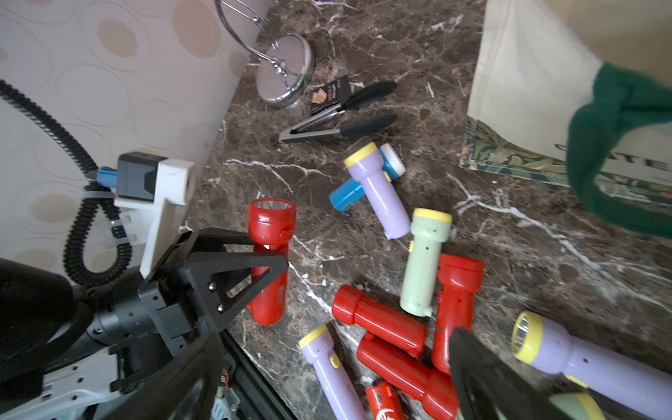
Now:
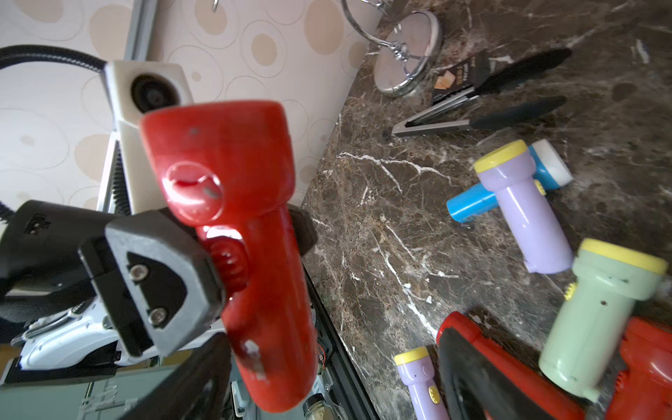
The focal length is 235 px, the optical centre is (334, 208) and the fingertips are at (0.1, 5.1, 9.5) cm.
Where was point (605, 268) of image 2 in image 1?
[425, 225]
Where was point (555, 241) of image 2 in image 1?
[400, 214]
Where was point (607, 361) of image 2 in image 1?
[433, 287]
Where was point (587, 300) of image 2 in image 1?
[419, 249]
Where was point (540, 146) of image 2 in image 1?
[385, 148]
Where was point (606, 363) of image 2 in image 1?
[433, 289]
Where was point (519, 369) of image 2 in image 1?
[390, 313]
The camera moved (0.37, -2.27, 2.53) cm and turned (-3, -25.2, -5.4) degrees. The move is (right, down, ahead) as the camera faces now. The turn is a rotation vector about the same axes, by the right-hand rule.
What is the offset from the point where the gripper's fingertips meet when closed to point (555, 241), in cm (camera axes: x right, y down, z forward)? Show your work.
In image 1: (400, 214)
Lens distortion: small
Corrected for the turn = (400, 214) rotated by (3, 25.2, 5.4) degrees = (537, 215)
Shift in y = 215 - 241 = -26 px
Pixels from centre = 215 - 208 = 7 px
Depth = (focal length * move down - pixels from centre * move ahead) / shift = (235 * (-2.27) - 7 * 2.53) / (-26) = (-533.45 - 17.71) / (-26) = -551.16 / (-26) = 21.2 cm
Right of the camera: about 19.9 cm
Down from the camera: about 2.8 cm
From the fingertips = (right, down, depth) - fingertips = (19.9, 2.8, 21.2) - (0.1, 5.1, 9.5) = (19.8, -2.3, 11.7) cm
Between the fingers? no
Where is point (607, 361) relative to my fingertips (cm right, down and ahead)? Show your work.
In image 1: (433, 287)
Lens distortion: small
Corrected for the turn = (433, 287) rotated by (3, 25.2, 5.4) degrees = (579, 317)
Shift in y = 317 - 361 = -44 px
Pixels from centre = 317 - 208 = 109 px
Depth = (focal length * move down - pixels from centre * move ahead) / shift = (235 * (-2.27) - 109 * 2.53) / (-44) = (-533.45 - 275.77) / (-44) = -809.22 / (-44) = 18.4 cm
Right of the camera: about 21.4 cm
Down from the camera: about 11.2 cm
From the fingertips = (right, down, depth) - fingertips = (21.4, 11.2, 18.4) - (0.1, 5.1, 9.5) = (21.3, 6.1, 8.9) cm
Between the fingers? no
